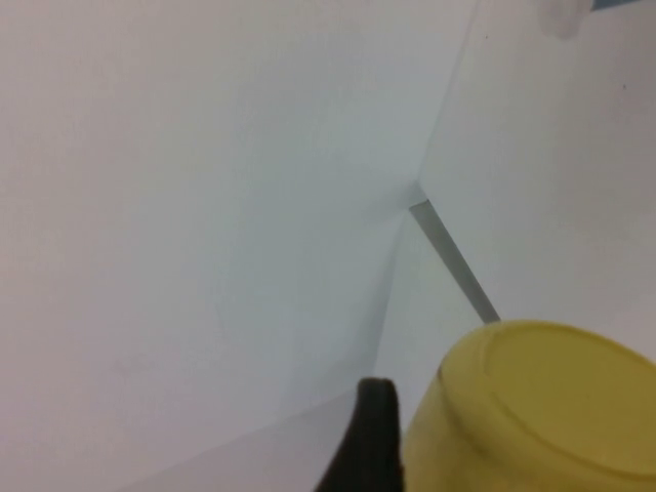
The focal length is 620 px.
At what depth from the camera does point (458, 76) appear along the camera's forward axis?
0.589 meters

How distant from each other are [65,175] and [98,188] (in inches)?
1.10

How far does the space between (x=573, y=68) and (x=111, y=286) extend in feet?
1.378

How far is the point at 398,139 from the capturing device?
2.030ft

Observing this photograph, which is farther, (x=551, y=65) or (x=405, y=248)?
(x=405, y=248)

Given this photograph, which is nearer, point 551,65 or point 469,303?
point 551,65

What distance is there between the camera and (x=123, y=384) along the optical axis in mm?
655

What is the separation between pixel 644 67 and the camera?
0.403 m

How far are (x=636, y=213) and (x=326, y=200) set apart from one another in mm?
283

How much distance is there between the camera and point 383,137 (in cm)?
60.5

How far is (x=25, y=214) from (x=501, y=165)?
40.6cm

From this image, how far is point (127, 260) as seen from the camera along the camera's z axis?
54.5 centimetres

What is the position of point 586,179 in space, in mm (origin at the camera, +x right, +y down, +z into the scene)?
(206, -57, 482)

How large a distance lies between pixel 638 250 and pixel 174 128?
35.9cm

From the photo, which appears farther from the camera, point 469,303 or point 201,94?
point 469,303

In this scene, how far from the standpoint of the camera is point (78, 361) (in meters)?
0.598

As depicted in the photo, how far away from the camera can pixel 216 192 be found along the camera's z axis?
0.543 m

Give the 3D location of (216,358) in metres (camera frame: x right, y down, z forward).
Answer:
(-0.117, 0.120, 0.707)

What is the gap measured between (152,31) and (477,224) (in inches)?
14.75

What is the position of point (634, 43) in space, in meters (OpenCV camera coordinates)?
(0.204, -0.136, 0.403)

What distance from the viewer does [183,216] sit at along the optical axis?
0.543 m
